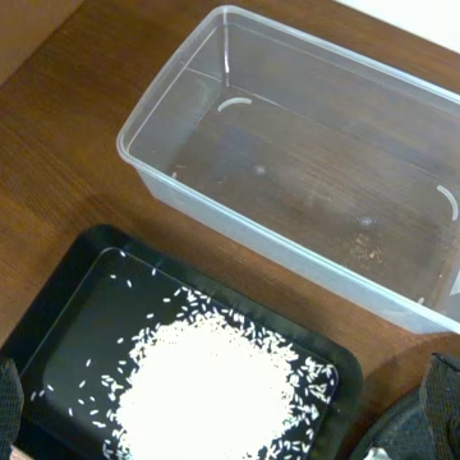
lateral gap to the black tray at (88,311): 0.127 m to the left.
camera range to the black tray at (88,311): 0.388 m.
